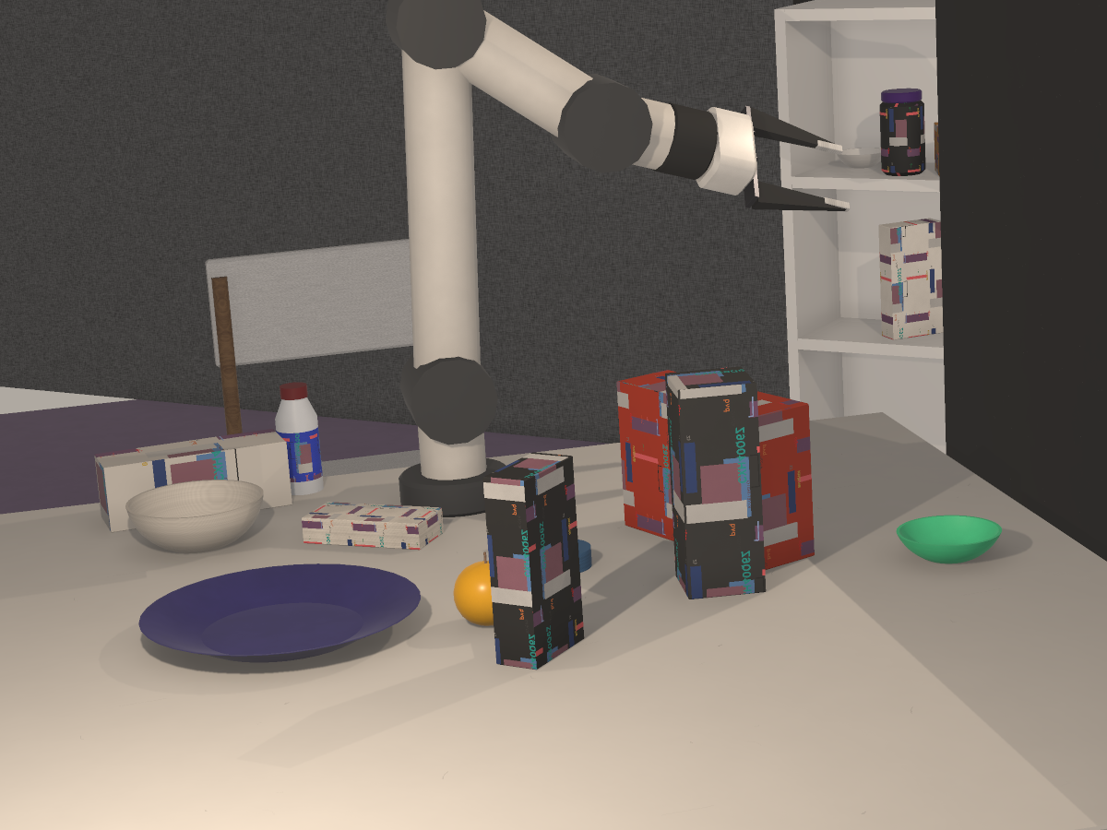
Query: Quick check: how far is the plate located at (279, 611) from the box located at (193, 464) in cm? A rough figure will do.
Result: 37 cm.
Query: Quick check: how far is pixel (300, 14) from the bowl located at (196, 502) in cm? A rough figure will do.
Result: 395 cm.
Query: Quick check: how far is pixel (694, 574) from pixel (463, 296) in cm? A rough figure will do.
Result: 45 cm.
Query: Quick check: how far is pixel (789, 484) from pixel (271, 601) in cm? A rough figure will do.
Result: 50 cm.
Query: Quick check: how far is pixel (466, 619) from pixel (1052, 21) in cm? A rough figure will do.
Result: 86 cm.
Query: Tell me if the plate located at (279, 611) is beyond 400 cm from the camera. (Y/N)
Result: N.
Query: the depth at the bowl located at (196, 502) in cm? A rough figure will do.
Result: 251 cm.
